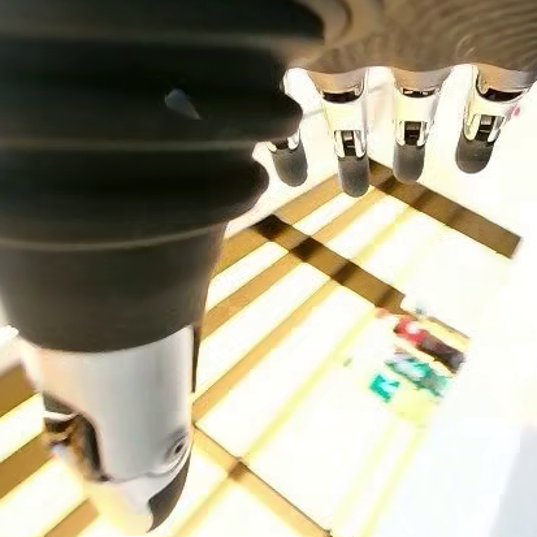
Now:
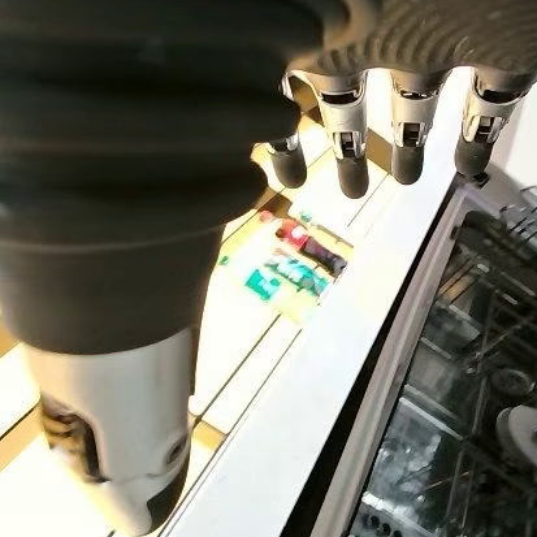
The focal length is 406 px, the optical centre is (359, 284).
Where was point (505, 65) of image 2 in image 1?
on the gripper
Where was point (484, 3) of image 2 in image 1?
on the gripper
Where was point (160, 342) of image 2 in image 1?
on the gripper
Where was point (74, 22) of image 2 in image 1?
on the gripper
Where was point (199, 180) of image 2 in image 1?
on the gripper
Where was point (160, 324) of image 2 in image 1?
on the gripper
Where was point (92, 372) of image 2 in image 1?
on the gripper
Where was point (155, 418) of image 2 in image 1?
on the gripper
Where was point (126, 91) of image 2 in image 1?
on the gripper
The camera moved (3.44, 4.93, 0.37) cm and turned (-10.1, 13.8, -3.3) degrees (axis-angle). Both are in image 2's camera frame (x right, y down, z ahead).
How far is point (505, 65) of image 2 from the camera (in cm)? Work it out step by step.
In image 1: it moves with the camera, so can't triangulate
Estimated depth ≈ 8.8 cm
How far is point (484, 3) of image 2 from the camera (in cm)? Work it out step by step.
In image 1: it moves with the camera, so can't triangulate
Estimated depth ≈ 6.8 cm
